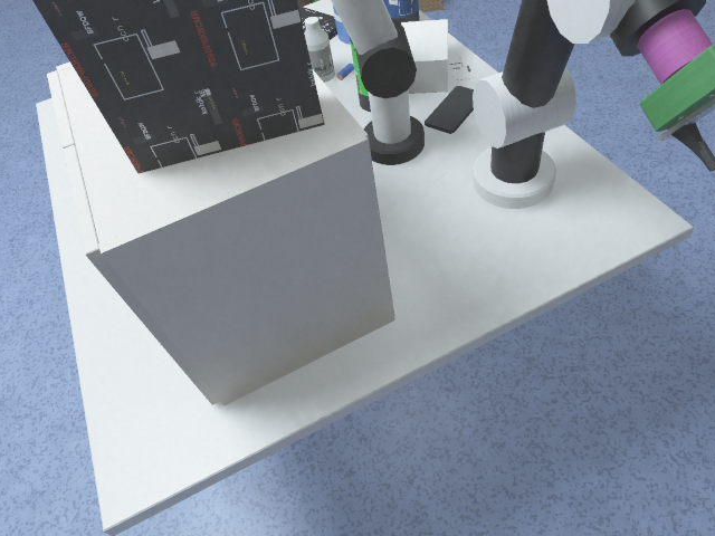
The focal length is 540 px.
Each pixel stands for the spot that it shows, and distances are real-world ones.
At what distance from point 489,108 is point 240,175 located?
0.453 meters

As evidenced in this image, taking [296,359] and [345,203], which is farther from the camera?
[296,359]

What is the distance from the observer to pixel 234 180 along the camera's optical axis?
550mm

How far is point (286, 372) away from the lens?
801mm

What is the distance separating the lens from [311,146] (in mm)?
566

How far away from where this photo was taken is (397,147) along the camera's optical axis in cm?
102.9

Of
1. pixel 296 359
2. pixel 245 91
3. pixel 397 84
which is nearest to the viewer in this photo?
pixel 245 91

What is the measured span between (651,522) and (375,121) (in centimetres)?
102.7

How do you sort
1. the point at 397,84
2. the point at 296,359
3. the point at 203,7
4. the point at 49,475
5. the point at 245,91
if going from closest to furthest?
1. the point at 203,7
2. the point at 245,91
3. the point at 296,359
4. the point at 397,84
5. the point at 49,475

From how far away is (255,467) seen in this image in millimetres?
1352

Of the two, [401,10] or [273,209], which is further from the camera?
[401,10]

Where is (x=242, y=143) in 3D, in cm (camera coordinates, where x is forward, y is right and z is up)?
(57.8, -12.2, 13.2)

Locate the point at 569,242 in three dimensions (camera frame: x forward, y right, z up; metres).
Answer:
(0.883, 0.346, 0.041)

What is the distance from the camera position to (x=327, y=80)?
125.5 centimetres

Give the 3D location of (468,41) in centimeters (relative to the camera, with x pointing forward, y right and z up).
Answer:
(237.7, 48.8, 99.3)

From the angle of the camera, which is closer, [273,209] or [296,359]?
[273,209]

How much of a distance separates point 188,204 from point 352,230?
19.7cm

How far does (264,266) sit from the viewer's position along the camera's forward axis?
623 millimetres

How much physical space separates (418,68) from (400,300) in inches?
21.56

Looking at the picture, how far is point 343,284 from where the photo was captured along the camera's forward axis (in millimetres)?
714

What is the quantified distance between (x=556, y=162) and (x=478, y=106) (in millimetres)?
226

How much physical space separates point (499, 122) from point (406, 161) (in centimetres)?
25.9

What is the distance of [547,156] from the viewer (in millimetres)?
961
